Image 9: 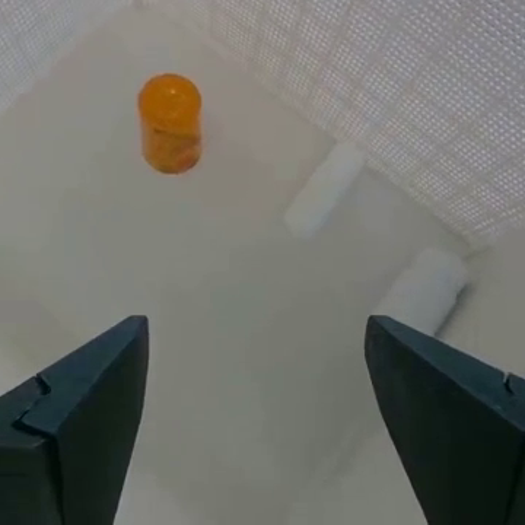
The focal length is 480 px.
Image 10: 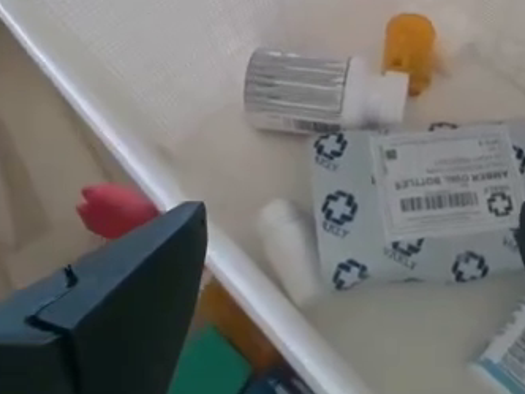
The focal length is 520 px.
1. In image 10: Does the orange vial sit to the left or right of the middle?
right
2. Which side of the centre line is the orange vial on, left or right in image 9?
left
